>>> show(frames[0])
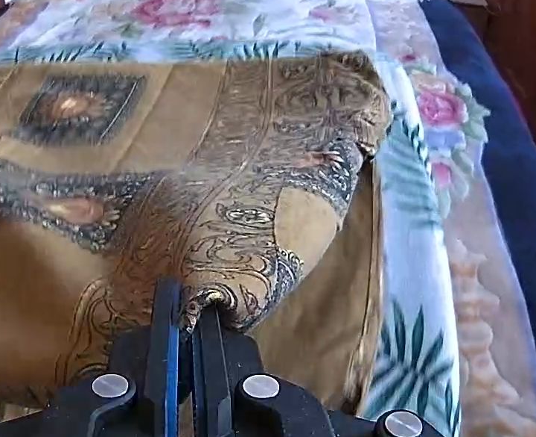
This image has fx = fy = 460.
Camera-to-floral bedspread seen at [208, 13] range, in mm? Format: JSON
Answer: {"result_mm": 1120}
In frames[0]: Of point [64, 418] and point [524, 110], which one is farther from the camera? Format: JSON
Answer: {"result": "point [524, 110]"}
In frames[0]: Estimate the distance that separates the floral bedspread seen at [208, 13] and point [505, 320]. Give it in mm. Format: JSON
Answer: {"result_mm": 1009}
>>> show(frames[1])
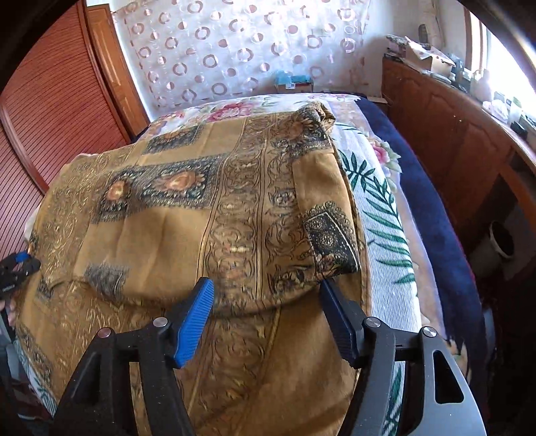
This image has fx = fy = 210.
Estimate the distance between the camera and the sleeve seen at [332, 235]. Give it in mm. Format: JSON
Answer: {"result_mm": 121}
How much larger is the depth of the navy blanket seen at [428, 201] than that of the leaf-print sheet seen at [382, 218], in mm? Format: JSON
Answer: {"result_mm": 306}
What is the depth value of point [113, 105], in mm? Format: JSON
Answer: {"result_mm": 831}
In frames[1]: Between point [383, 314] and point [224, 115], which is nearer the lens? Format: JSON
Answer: {"result": "point [383, 314]"}
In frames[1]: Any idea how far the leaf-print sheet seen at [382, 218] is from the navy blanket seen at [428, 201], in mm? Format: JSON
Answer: {"result_mm": 486}
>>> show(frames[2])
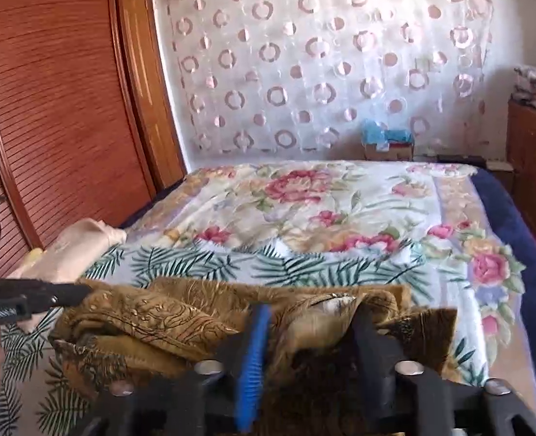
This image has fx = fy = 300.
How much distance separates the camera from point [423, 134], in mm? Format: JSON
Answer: {"result_mm": 1652}
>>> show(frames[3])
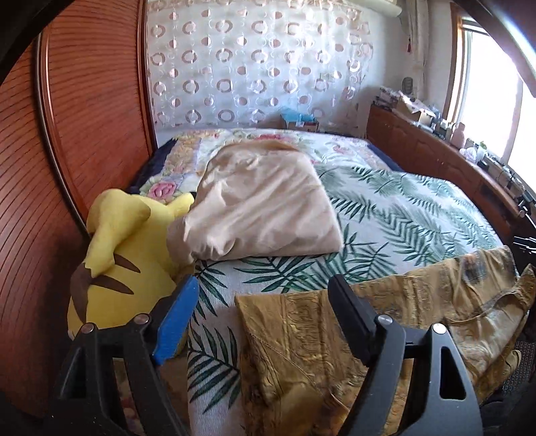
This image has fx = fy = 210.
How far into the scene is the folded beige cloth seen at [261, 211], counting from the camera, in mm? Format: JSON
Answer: {"result_mm": 228}
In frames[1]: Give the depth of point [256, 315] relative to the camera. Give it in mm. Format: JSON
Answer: {"result_mm": 120}
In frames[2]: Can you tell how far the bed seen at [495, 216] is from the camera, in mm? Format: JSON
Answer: {"result_mm": 743}
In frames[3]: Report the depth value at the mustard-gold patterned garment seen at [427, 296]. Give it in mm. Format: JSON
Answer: {"result_mm": 163}
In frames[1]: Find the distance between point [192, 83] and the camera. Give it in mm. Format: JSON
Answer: {"result_mm": 1508}
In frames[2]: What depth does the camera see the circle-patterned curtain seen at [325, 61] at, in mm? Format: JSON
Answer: {"result_mm": 1664}
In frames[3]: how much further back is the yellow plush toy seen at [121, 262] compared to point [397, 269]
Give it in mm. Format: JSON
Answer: {"result_mm": 94}
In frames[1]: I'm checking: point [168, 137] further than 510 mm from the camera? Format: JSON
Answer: {"result": false}
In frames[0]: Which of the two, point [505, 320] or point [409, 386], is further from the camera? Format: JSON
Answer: {"result": "point [505, 320]"}
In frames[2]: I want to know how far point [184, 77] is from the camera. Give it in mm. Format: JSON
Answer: {"result_mm": 2004}
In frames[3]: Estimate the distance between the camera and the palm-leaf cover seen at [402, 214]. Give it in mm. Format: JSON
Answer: {"result_mm": 284}
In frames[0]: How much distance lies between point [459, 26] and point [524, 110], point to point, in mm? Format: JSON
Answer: {"result_mm": 601}
